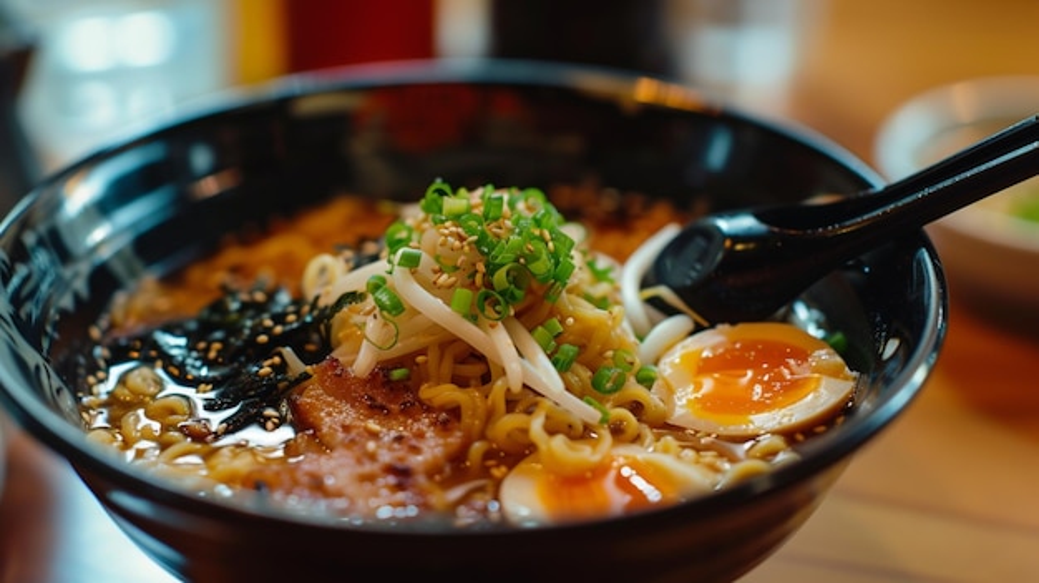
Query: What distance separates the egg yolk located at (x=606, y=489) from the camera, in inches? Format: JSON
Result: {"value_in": 14.0}
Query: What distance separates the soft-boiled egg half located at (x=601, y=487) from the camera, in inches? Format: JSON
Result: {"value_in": 14.0}
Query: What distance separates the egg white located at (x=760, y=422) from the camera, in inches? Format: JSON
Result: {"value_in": 15.0}
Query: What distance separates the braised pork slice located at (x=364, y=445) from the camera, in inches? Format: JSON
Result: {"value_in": 14.3}
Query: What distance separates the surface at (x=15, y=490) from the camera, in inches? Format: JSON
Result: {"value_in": 17.3}
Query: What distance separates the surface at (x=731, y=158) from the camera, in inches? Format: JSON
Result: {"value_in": 18.9}
